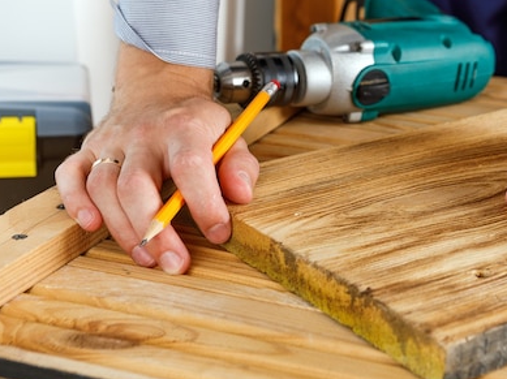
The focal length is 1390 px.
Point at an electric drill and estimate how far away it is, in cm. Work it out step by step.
Location: (370, 61)
Edge pixels: (214, 82), (490, 46)
Size in pixels = √((490 - 214)² + (82 - 46)²) = 278 px
Real size ≈ 23.3 cm
Depth = focal length · real size / size in pixels = 1390 · 23.3 / 278 = 116.5 cm
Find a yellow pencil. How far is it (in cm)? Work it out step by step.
Location: (218, 154)
Edge pixels: (140, 245), (276, 81)
Size in pixels = √((276 - 140)² + (245 - 81)²) = 213 px
Real size ≈ 14.4 cm
Depth = focal length · real size / size in pixels = 1390 · 14.4 / 213 = 94.0 cm
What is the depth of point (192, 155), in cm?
89.7
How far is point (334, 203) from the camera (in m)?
0.911
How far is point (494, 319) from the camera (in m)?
0.782
